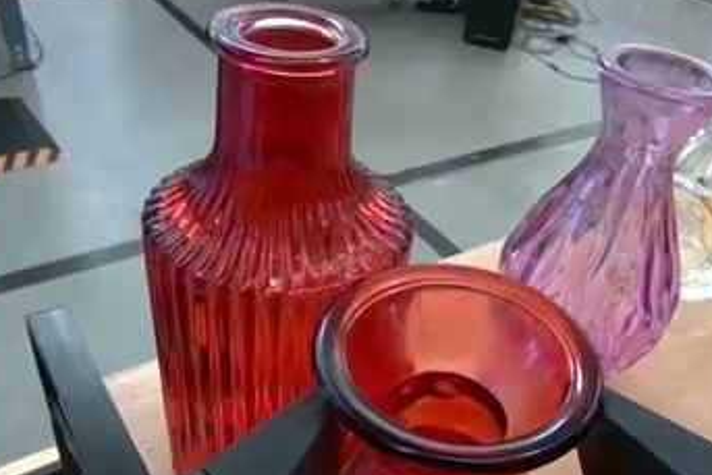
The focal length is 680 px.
> Relative to my gripper, is the ribbed red bottle @ (270, 233) on the left or the right?
Left.
> To line the tool tip up with the pink vase @ (613, 212), do you move up or down in the image?
Up.
> To center the gripper on the pink vase @ (613, 212), go left or right?
Right.
> What's the approach distance from the fingertips to the pink vase @ (613, 212)? No need to be exact. Don't use digits.
Four inches.
> How far are the tips of the gripper jaws from the smooth red vase @ (443, 465)? No need to be exact. Don't use digits.
One inch.
